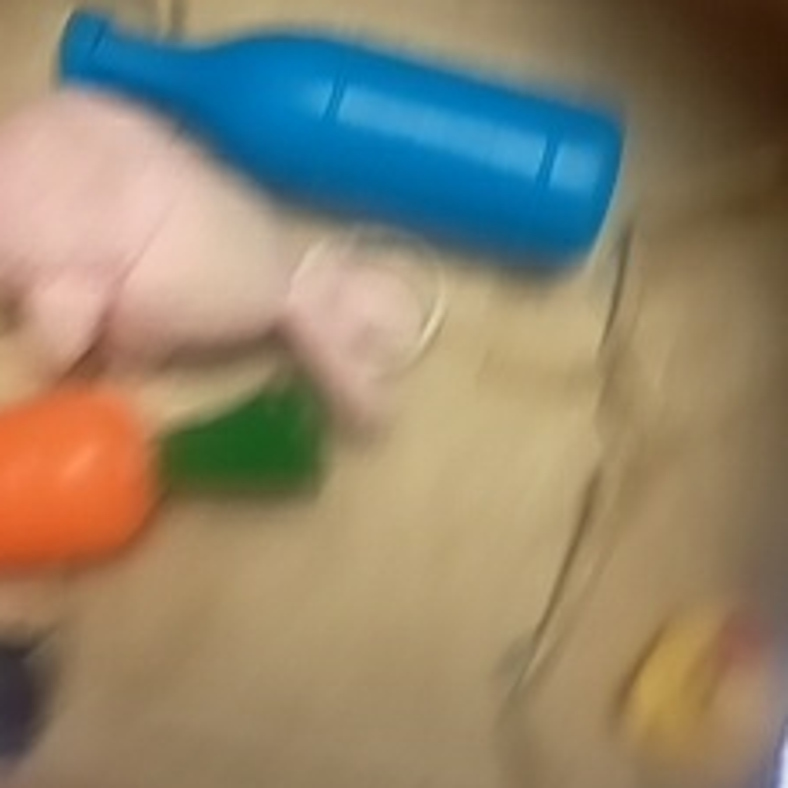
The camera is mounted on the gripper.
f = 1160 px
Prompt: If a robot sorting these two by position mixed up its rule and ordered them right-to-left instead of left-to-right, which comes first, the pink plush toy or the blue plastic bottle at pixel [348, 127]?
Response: the blue plastic bottle

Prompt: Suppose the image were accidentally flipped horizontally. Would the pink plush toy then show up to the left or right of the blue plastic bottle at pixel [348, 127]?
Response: right

